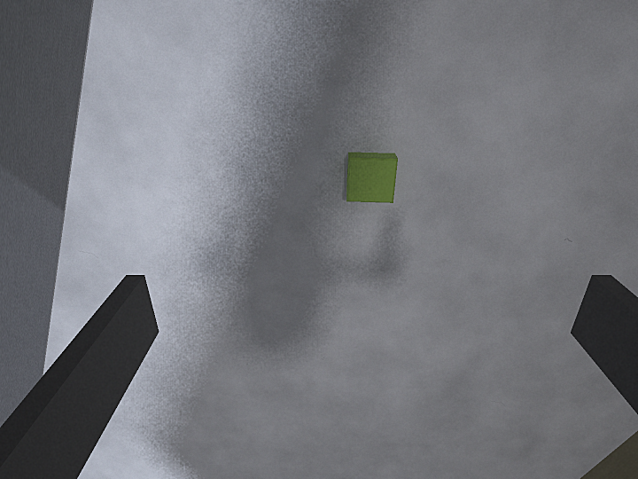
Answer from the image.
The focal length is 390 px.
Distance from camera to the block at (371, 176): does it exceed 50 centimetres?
No.
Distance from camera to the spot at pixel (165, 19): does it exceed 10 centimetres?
Yes.
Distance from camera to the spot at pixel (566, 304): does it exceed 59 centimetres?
No.
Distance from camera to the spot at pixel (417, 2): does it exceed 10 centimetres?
Yes.
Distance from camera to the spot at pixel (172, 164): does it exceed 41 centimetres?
No.
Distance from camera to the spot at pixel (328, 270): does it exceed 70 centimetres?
No.
